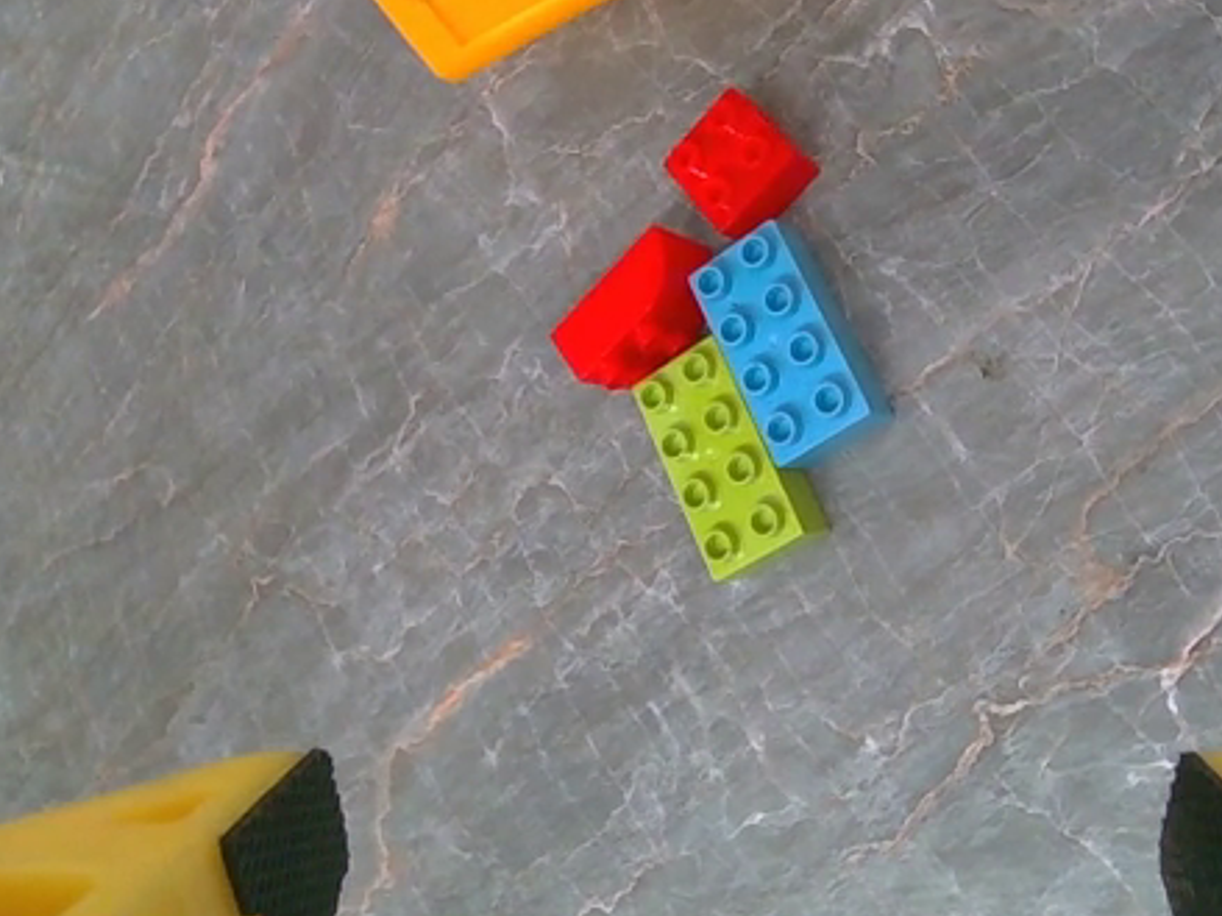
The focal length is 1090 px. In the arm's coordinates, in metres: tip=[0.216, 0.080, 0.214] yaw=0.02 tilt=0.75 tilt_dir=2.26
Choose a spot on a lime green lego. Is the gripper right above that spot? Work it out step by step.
Lime green lego: at (750, 510)
Going straight down, the gripper lands at: (1159, 614)
Gap right in the image: about -0.101 m
Gap up in the image: about 0.026 m
Image right, in the arm's axes = (cos(yaw), sin(yaw)) = (cos(0.02), sin(0.02)) = (1.000, 0.020)
Image up, in the arm's axes = (-sin(yaw), cos(yaw)) = (-0.020, 1.000)
Move = gap right * image right + gap up * image up = -0.101 * (1.000, 0.020) + 0.026 * (-0.020, 1.000) = (-0.102, 0.024) m
New position = tip + move = (0.216, 0.080) + (-0.102, 0.024) = (0.114, 0.104) m
Distance to move = sqrt((-0.102)^2 + 0.024^2) = 0.105 m
Lined up (within 0.02 m)? 0.105 >= 0.02, so no
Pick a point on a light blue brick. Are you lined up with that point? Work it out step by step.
Light blue brick: at (811, 388)
Going straight down, the gripper lands at: (1159, 614)
Gap right in the image: about -0.085 m
Gap up in the image: about 0.059 m
Image right, in the arm's axes = (cos(yaw), sin(yaw)) = (cos(0.02), sin(0.02)) = (1.000, 0.020)
Image up, in the arm's axes = (-sin(yaw), cos(yaw)) = (-0.020, 1.000)
Move = gap right * image right + gap up * image up = -0.085 * (1.000, 0.020) + 0.059 * (-0.020, 1.000) = (-0.086, 0.057) m
New position = tip + move = (0.216, 0.080) + (-0.086, 0.057) = (0.130, 0.137) m
Distance to move = sqrt((-0.086)^2 + 0.057^2) = 0.103 m
Lined up (within 0.02 m)? 0.103 >= 0.02, so no
